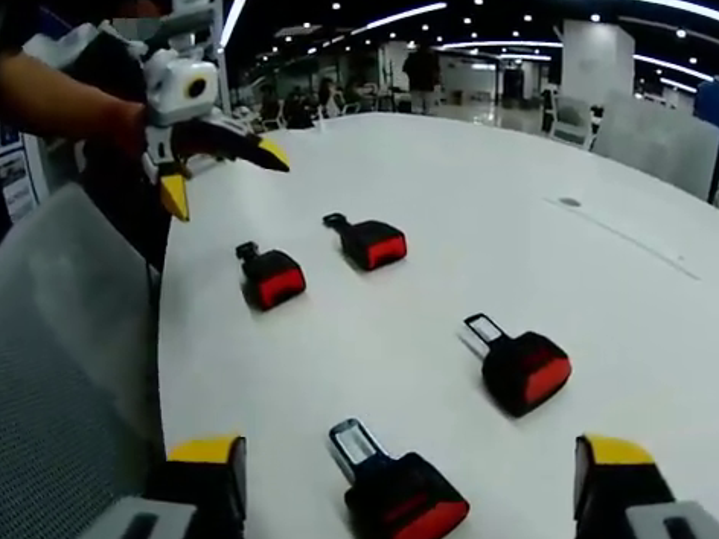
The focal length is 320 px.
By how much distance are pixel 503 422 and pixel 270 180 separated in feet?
2.187

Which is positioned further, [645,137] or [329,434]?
[645,137]

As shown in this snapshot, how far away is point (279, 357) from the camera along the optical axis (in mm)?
240

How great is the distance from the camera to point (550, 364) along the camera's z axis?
0.166 metres

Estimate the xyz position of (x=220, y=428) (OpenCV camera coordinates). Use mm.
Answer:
(-100, 107, 188)

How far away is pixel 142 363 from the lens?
0.262 m

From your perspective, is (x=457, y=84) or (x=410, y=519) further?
(x=457, y=84)

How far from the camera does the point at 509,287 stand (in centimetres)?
27.9

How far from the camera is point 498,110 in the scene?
16.436ft

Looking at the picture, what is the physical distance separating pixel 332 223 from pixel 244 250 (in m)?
0.122

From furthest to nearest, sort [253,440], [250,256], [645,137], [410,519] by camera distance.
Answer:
[645,137] > [250,256] > [253,440] > [410,519]

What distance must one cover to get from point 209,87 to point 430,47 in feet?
21.765

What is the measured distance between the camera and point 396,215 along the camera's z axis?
0.437m

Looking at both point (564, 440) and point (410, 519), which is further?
point (564, 440)

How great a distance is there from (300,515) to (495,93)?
653.6 centimetres

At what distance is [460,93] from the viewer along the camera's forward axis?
5366 mm

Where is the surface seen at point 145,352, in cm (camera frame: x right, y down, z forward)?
(-23.1, 8.0, 27.8)

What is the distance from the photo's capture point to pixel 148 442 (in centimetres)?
19.2

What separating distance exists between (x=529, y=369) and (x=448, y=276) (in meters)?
0.148

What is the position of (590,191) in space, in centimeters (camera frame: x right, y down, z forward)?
(44.5, -16.8, 49.9)

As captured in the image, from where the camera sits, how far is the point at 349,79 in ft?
18.452

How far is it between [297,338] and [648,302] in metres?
0.346

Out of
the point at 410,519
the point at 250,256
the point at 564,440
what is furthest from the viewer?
the point at 250,256
